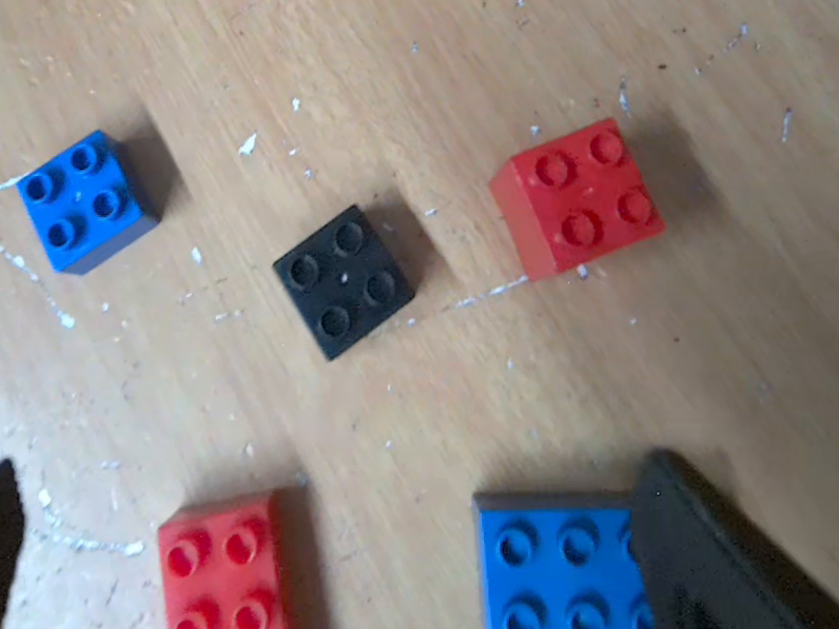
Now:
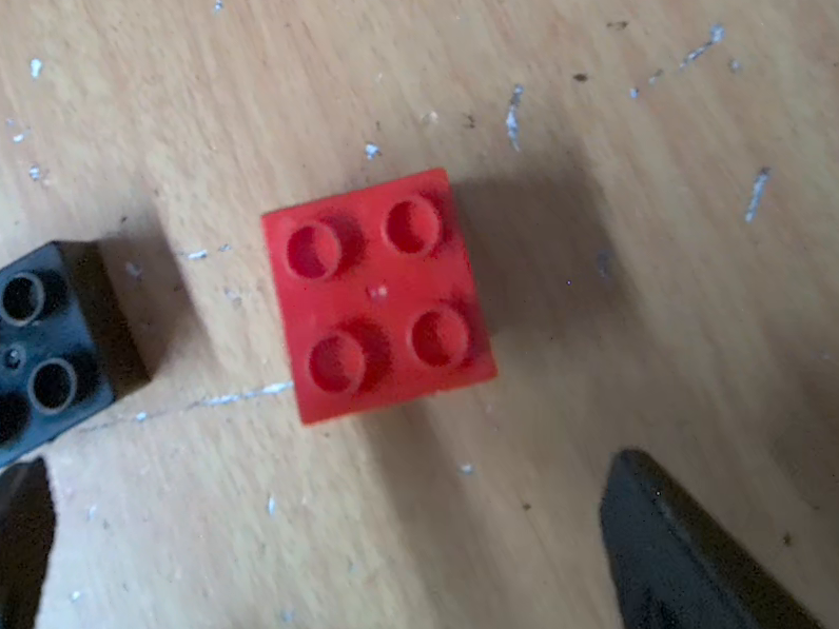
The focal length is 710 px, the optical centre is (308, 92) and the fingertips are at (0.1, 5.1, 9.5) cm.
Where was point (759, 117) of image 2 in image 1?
[779, 77]
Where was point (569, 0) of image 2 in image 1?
[646, 19]
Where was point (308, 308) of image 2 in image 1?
[550, 204]
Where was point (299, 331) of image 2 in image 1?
[548, 218]
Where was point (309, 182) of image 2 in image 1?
[497, 154]
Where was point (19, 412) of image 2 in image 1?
[356, 310]
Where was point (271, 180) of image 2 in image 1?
[471, 157]
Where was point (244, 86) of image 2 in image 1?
[442, 99]
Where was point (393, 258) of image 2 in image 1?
[597, 168]
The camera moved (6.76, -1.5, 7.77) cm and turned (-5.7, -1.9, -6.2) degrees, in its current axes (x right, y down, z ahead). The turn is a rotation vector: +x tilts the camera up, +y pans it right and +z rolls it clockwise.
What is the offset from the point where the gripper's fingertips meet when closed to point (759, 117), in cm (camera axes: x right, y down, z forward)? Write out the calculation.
In image 1: (779, 77)
Lens distortion: small
With the camera's turn undone = (779, 77) rotated by (5.7, 1.9, 6.2) degrees = (818, 59)
Parallax in x = 818 - 759 = 59 px
Pixels from centre = 818 - 308 = 510 px
Depth = (focal length * move right - pixels from centre * move ahead) / parallax = (710 * 6.76 - 510 * 7.77) / 59 = (4799.6 - 3962.7) / 59 = 836.9 / 59 = 14.2 cm
Right of the camera = (x - centre x) * depth / focal length = (759 - 308) * 14.2 / 710 = 9.0 cm
Down from the camera = (y - centre y) * depth / focal length = (117 - 92) * 14.2 / 710 = 0.5 cm
Offset = (right, down, depth) - fingertips = (9.0, 0.5, 14.2) - (0.1, 5.1, 9.5) = (8.9, -4.6, 4.7) cm
Between the fingers? no
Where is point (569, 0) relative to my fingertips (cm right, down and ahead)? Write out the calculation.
In image 1: (646, 19)
Lens distortion: small
With the camera's turn undone = (646, 19) rotated by (5.7, 1.9, 6.2) degrees = (690, -15)
Parallax in x = 690 - 569 = 121 px
Pixels from centre = 690 - 308 = 382 px
Depth = (focal length * move right - pixels from centre * move ahead) / parallax = (710 * 6.76 - 382 * 7.77) / 121 = (4799.6 - 2968.14) / 121 = 1831.46 / 121 = 15.1 cm
Right of the camera: about 5.5 cm
Down from the camera: about -1.8 cm
Offset = (right, down, depth) - fingertips = (5.5, -1.8, 15.1) - (0.1, 5.1, 9.5) = (5.4, -6.9, 5.6) cm
Between the fingers? no
